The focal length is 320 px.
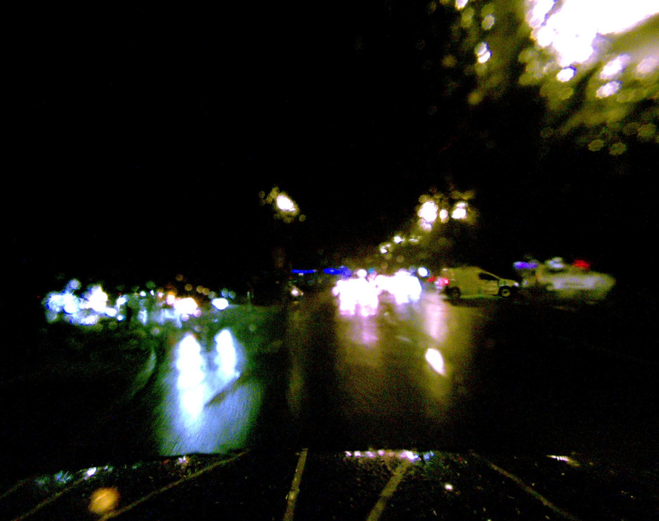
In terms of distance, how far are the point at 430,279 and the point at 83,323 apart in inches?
746

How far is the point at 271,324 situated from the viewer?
12591 mm

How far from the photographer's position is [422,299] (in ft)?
67.0

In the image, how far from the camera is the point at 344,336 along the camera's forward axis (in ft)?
30.4

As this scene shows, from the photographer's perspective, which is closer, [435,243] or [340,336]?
[340,336]

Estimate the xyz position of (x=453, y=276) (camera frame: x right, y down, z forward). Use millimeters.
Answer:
(7490, 993, 20278)

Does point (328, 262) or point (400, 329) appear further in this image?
point (328, 262)

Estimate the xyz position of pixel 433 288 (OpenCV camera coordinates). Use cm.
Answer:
(636, 176, 2037)

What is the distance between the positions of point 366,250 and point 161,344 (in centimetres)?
3811

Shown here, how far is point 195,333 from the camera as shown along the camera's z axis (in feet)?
36.7

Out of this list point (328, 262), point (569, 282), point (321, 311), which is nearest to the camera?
point (321, 311)

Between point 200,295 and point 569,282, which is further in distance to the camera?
point 569,282

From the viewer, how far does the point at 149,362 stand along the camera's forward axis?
6604mm

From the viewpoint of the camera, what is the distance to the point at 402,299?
20.6m

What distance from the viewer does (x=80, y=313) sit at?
20.5 m

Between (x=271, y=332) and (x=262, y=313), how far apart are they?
18.8 ft

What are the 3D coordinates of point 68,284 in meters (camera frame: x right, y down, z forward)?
(-61.66, 5.59, 72.02)

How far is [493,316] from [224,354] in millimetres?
9604

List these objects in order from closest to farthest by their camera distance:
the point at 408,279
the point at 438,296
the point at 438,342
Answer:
the point at 438,342 < the point at 438,296 < the point at 408,279

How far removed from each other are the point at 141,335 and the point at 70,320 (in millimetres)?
11489

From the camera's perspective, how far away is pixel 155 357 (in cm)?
744

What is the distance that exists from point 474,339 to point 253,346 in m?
5.65

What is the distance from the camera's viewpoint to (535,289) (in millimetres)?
22622
